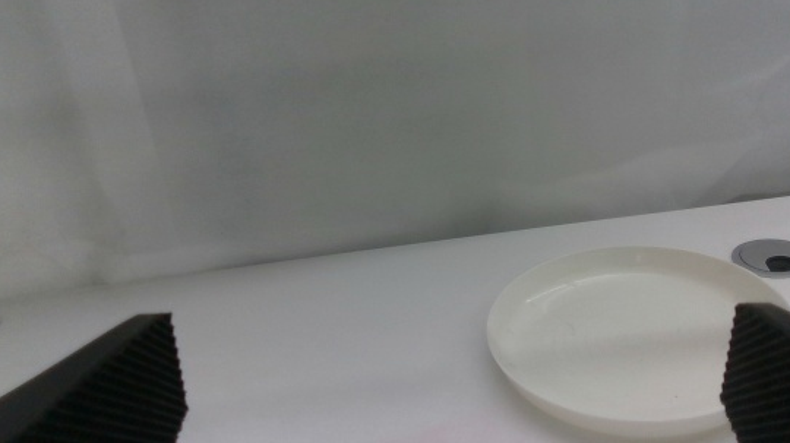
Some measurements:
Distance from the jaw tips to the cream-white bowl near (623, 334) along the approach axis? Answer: 27.2 cm
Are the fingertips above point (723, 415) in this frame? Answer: Yes
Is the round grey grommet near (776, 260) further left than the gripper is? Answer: No
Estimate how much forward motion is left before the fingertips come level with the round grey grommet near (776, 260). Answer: 34.1 cm
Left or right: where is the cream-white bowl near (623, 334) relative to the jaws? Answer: Right
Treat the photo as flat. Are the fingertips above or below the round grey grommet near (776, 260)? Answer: Below
